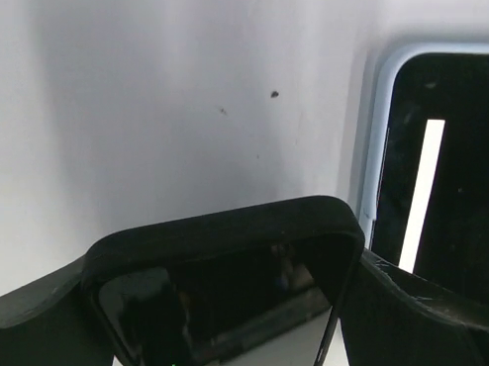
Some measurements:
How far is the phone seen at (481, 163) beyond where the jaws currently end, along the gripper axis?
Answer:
2.0 centimetres
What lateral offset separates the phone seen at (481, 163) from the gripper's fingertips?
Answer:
9.7 centimetres right
